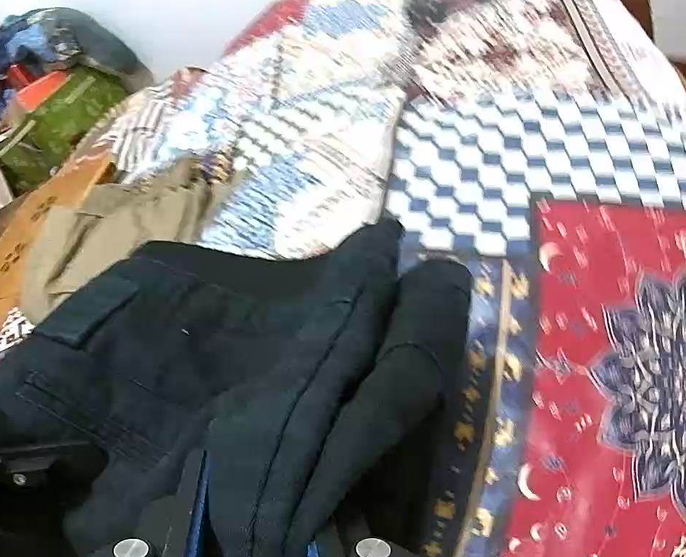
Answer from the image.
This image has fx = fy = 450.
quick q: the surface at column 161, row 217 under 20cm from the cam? No.
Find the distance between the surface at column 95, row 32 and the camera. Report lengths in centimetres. ~129.1cm.
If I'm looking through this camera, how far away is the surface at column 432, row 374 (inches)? ~4.9in.
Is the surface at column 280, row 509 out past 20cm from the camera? No.
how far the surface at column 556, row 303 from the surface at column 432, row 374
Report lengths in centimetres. ~11.3cm.
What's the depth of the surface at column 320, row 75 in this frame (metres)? ~0.497m.
